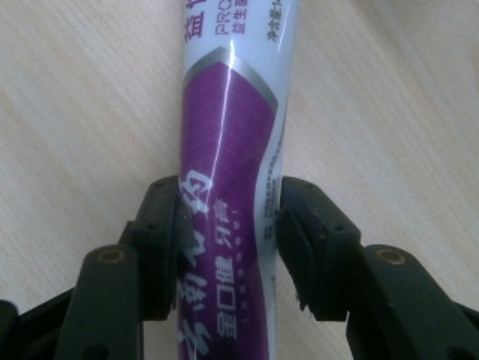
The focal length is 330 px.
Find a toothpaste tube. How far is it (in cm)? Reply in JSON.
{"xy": [238, 30], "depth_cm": 8.0}
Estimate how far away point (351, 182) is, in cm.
12.5
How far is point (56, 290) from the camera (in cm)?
11.7
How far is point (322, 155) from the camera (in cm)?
12.3
